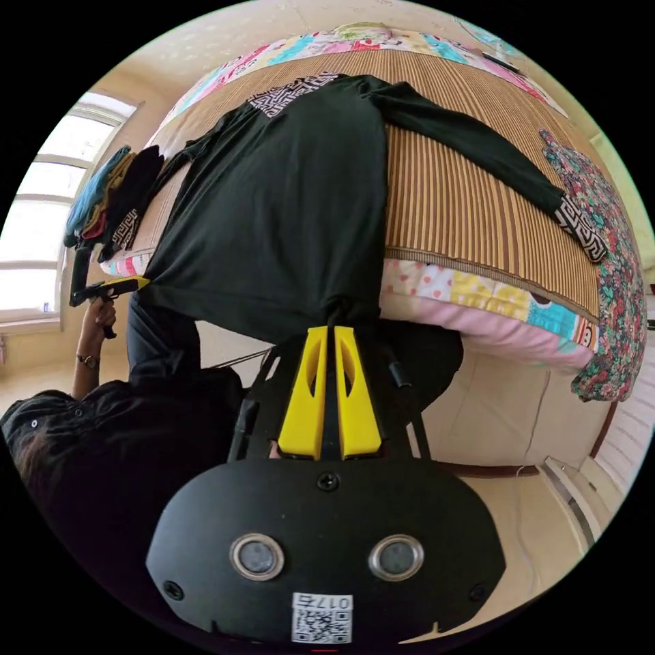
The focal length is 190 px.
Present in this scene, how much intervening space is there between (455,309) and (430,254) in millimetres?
78

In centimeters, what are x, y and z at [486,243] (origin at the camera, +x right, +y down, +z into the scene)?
(20.9, -11.9, 18.5)

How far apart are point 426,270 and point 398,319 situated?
79mm

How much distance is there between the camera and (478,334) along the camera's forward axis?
0.229 metres

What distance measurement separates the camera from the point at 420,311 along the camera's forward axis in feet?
0.776

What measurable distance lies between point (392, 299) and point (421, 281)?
1.80 inches

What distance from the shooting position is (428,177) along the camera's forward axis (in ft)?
0.641

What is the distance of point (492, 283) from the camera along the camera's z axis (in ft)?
0.618

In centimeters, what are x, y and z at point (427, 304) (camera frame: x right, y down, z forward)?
(12.9, -3.7, 22.8)

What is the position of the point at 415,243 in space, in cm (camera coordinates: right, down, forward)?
(11.1, -11.3, 21.2)

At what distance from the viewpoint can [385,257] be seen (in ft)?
0.750

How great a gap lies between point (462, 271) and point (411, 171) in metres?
0.163

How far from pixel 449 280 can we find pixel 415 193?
129 millimetres

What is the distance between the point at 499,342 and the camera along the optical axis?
0.229 meters

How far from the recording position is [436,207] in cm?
19.7

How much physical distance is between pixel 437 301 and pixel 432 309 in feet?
0.040

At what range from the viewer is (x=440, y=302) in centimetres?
22.0

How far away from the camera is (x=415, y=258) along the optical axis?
0.217 meters
